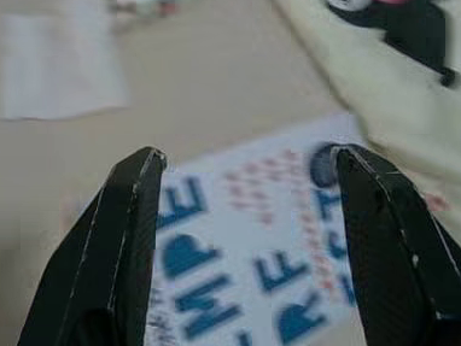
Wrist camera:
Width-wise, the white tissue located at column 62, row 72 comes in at nine centimetres.
